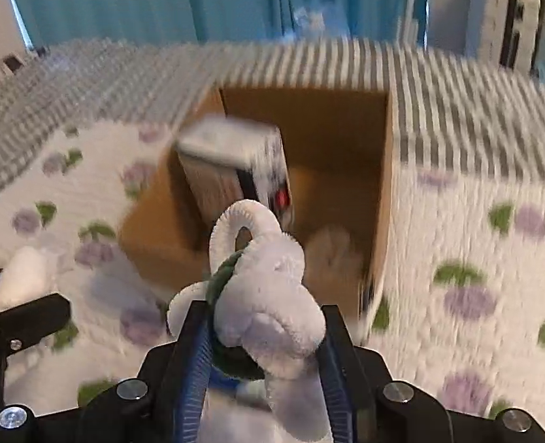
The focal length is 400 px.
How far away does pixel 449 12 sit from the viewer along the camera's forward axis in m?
1.74

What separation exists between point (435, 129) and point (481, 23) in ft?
4.46

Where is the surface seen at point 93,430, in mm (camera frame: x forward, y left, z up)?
(62, 33, -39)

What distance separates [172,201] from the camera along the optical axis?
1.140 ft

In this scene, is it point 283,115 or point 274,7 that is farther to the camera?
point 274,7

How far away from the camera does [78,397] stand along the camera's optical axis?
11.80 inches

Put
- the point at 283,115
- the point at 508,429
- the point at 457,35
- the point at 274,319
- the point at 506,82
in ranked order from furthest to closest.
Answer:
the point at 457,35, the point at 506,82, the point at 283,115, the point at 274,319, the point at 508,429

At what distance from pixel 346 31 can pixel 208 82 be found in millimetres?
1718

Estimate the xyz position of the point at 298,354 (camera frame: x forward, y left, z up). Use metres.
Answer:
(0.095, -0.006, -0.032)

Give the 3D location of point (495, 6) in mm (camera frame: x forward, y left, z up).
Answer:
(1292, -916, 867)

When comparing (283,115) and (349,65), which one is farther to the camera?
(349,65)

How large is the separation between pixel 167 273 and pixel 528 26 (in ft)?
5.69

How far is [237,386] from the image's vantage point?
280 millimetres

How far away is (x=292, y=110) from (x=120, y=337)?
279mm

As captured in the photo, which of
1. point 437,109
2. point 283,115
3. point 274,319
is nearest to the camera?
point 274,319

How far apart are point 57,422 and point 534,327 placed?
356mm

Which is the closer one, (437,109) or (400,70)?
(437,109)

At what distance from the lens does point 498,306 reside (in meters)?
0.31

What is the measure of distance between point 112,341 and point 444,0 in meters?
2.11

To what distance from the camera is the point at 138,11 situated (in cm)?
123.6

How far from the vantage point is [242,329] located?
9.9cm

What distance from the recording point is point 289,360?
95 mm

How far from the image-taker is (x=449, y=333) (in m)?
0.30
